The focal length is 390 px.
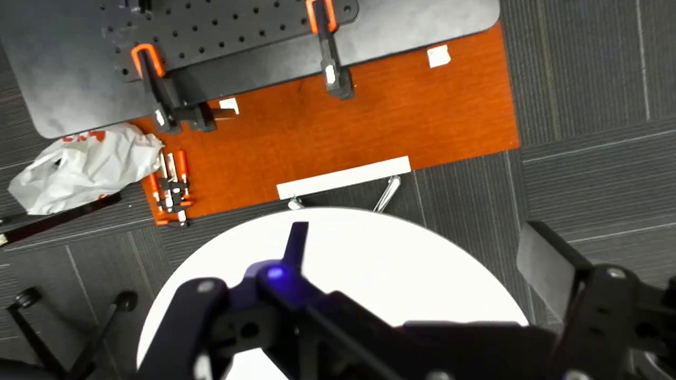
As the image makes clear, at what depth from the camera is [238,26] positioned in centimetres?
44.1

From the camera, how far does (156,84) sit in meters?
0.446

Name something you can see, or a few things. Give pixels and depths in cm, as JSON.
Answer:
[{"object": "orange-handled tools", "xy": [181, 166], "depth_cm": 132.0}, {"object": "crinkly white plastic bag", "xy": [94, 169], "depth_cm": 106.6}]

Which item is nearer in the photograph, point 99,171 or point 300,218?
point 300,218

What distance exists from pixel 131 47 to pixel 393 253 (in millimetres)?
412

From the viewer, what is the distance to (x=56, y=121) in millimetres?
498

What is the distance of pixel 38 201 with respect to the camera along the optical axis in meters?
1.094

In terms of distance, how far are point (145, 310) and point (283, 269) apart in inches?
60.45

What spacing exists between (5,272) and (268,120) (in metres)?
1.118

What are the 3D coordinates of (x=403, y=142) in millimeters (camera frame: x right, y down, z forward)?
(203, -160, 1257)

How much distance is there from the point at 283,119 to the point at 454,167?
58.2 centimetres

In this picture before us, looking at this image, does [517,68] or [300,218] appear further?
[517,68]

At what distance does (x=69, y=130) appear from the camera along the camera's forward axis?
1.636 feet

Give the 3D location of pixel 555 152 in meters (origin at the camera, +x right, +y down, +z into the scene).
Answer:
(0.671, -0.123, 1.216)

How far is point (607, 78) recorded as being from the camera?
116.2 cm

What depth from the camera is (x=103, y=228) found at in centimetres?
135.1

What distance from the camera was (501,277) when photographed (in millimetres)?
1314
